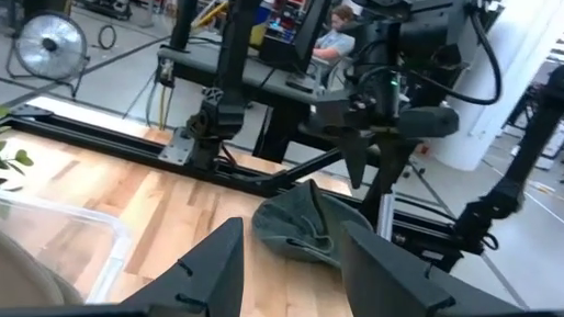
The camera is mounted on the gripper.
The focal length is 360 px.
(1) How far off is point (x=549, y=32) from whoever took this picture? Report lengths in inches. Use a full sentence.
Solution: Seen from the camera, point (x=549, y=32) lies at a depth of 138 in.
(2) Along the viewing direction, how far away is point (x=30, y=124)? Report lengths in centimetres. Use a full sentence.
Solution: Point (x=30, y=124) lies at roughly 64 cm from the camera.
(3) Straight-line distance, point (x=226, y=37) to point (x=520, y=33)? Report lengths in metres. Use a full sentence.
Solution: distance from point (x=226, y=37) to point (x=520, y=33) is roughly 3.93 m
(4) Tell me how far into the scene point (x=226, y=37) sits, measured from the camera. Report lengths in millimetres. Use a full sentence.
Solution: Along the camera's viewing axis, point (x=226, y=37) is 608 mm out.
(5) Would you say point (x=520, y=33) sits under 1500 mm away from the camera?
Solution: nope
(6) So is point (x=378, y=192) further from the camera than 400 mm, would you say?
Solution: yep
